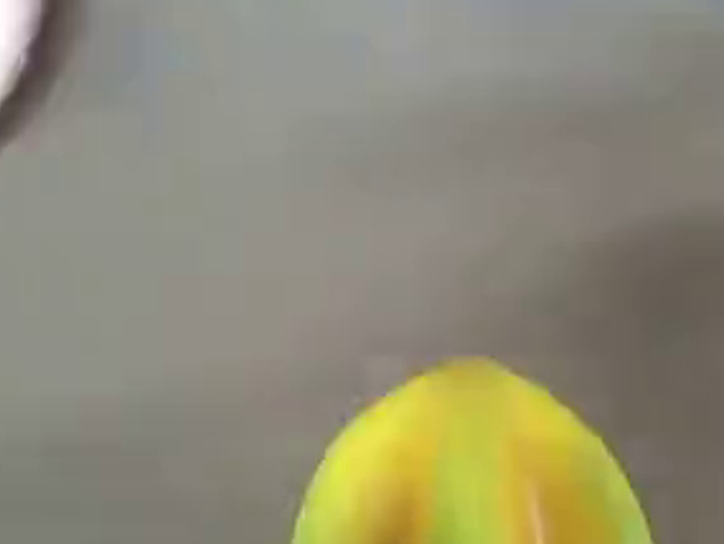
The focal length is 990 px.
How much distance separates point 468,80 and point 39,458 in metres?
0.261

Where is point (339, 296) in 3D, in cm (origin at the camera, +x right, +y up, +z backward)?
(-0.8, -1.0, -41.8)

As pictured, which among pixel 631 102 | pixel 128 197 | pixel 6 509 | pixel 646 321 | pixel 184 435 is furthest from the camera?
pixel 6 509

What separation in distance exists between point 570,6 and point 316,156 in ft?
0.373

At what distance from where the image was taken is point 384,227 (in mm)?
405

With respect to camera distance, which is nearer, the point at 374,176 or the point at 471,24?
the point at 471,24

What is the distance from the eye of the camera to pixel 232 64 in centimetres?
39.7

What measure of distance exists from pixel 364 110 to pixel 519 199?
69 millimetres

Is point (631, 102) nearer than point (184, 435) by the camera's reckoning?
Yes

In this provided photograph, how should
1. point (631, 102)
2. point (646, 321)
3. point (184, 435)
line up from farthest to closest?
point (184, 435)
point (646, 321)
point (631, 102)

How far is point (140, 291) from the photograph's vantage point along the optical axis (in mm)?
435

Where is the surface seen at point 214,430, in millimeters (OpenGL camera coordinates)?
(-64, -71, -449)

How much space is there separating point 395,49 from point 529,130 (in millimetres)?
59

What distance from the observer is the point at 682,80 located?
36.2 centimetres

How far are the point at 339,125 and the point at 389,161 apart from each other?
2.4 cm

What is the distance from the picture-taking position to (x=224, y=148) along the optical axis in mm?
408

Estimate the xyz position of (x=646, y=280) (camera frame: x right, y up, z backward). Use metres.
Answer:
(0.115, -0.003, -0.388)

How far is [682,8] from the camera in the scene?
355mm

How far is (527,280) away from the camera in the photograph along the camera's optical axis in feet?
1.309

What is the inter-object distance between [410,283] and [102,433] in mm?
159

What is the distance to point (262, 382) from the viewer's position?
1.434 ft

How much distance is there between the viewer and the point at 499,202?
391mm

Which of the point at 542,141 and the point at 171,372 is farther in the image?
the point at 171,372
